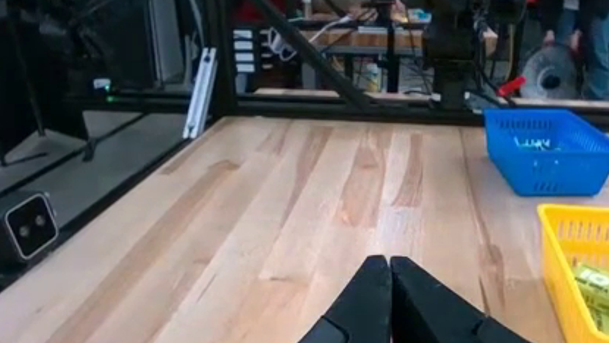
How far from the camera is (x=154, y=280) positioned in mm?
374

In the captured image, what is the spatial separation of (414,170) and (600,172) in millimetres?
197

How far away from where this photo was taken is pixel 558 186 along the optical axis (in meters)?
0.469

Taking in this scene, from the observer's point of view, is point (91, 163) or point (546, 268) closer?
point (546, 268)

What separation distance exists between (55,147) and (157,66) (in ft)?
3.491

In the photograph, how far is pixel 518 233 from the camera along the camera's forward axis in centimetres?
41.1

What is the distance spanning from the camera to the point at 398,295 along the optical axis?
3.39 inches

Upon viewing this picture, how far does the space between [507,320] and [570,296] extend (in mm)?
59

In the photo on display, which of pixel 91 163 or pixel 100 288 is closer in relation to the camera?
pixel 100 288

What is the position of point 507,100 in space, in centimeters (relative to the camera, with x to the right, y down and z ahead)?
(30.5, -10.7, 69.7)

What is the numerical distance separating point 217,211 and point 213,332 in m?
0.174

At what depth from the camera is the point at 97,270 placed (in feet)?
1.280

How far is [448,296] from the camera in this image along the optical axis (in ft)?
0.266

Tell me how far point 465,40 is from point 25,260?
57.4cm

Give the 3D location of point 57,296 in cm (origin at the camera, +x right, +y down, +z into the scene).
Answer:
(-17.9, 9.2, 36.0)

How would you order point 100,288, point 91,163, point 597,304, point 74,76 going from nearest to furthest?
point 597,304, point 100,288, point 74,76, point 91,163

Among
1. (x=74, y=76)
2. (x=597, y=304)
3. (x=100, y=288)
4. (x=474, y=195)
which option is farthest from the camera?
(x=74, y=76)

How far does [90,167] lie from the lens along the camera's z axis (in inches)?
111.03

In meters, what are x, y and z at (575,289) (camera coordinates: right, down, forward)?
(0.153, 0.066, 0.250)

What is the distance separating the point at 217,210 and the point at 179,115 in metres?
0.364

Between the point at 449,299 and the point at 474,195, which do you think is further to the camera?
the point at 474,195

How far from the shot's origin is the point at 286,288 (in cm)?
35.6

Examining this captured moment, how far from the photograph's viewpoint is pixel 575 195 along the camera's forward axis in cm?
47.3
